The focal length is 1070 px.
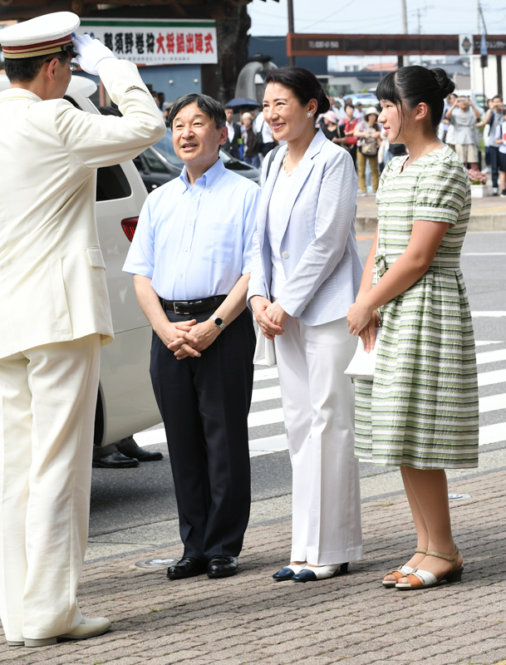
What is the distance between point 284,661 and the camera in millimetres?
3402

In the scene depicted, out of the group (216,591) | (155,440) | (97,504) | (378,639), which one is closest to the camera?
(378,639)

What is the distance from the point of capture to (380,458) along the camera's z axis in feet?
13.1

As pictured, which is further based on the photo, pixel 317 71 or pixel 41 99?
pixel 317 71

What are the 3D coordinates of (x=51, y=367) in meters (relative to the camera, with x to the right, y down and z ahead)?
(-0.69, 0.12, 3.66)

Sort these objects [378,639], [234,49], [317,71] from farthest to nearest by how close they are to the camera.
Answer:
1. [317,71]
2. [234,49]
3. [378,639]

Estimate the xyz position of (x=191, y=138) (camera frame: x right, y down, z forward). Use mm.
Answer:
(-263, -830, 4586)

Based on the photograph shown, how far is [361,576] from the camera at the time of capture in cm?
435

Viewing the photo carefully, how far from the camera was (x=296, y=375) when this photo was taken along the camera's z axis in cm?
447

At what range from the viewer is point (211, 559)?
14.9ft

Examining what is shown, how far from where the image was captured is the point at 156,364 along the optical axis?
466 centimetres

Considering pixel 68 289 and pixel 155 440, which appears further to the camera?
pixel 155 440

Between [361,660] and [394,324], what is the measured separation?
130 cm

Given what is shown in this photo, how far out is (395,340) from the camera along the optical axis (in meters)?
4.06

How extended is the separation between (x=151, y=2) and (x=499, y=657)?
23.9m

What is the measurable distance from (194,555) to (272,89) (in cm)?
199

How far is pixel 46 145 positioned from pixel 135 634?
1718mm

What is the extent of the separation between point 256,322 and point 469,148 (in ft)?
62.1

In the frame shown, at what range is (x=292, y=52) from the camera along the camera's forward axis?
36.5m

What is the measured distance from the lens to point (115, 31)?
24812 mm

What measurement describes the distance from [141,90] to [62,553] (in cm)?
161

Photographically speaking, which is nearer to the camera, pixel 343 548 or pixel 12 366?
pixel 12 366

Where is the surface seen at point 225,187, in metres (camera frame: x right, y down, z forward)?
(-0.12, -0.63, 4.66)
